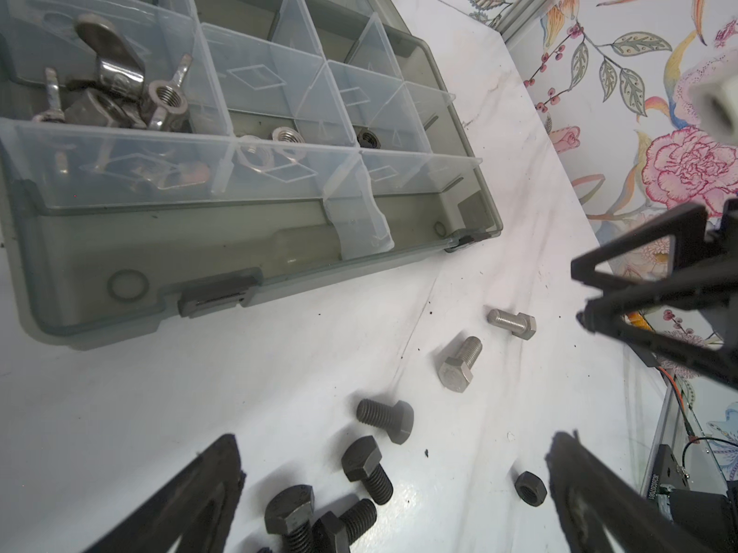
> Operator check: the grey organizer box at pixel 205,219 left or right of TCP?
(1) left
(2) right
1
> Is the black screw at pixel 392,418 on the gripper's line, within 4 centimeters?
(1) No
(2) Yes
1
> How should I move, left or right, to get my gripper in line with the silver screw at pixel 520,324?
(1) left
(2) right
2
> Could you work out the full three-part move from my fingertips to the black nut at pixel 530,486?
(1) left 11.2 centimeters, down 17.6 centimeters and forward 9.5 centimeters
(2) right 11.2 centimeters, down 17.6 centimeters and forward 9.5 centimeters
(3) right 11.2 centimeters, up 17.6 centimeters and forward 9.5 centimeters
(4) left 11.2 centimeters, up 17.6 centimeters and forward 9.5 centimeters
2
> How far forward until the jaws are level with the black screw at pixel 392,418?
(1) 1.7 centimeters
(2) 8.0 centimeters
(3) 3.7 centimeters
2
> For the tool to point directly at the grey organizer box, does it move up or down in the camera picture?
(1) down
(2) up
2
> How much further along its pointing direction must the tool tip go to reach the level of the grey organizer box?
(1) 11.7 centimeters
(2) 40.6 centimeters
(3) 6.3 centimeters
(4) 21.8 centimeters
1
